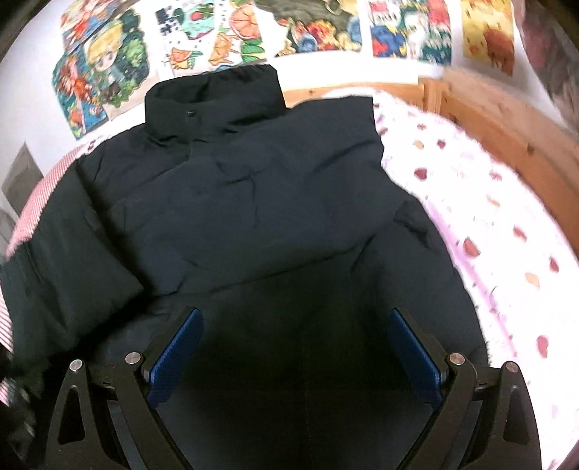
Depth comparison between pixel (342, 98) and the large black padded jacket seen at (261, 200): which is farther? pixel (342, 98)
